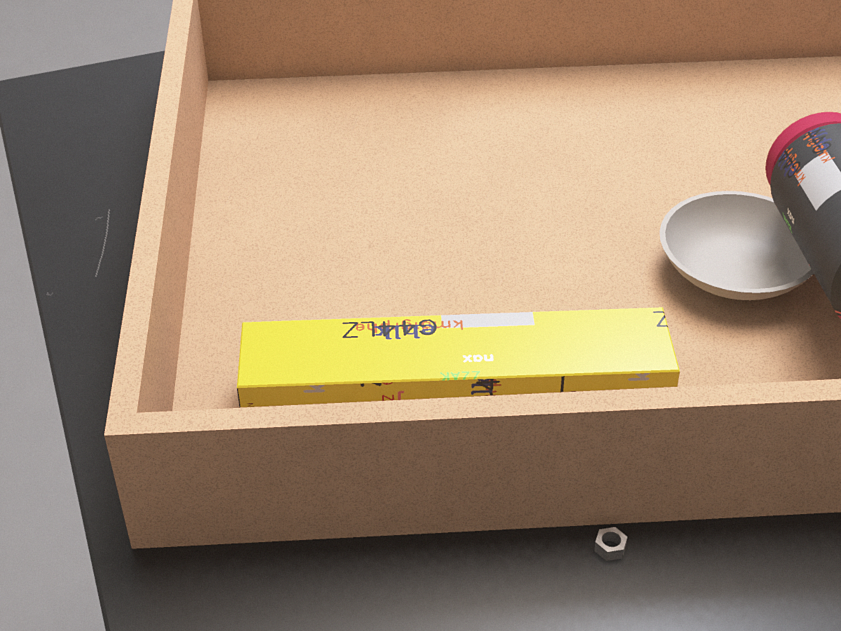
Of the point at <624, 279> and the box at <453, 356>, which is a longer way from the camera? The point at <624, 279>.
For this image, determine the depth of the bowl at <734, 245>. 754 millimetres.
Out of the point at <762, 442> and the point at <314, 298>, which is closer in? The point at <762, 442>.
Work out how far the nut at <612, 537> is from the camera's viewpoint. 606 millimetres.
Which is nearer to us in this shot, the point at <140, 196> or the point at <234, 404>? The point at <234, 404>.
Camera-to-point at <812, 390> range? 573 millimetres.
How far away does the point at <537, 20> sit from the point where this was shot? 878 millimetres.
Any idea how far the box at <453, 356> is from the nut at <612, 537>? 113 millimetres.
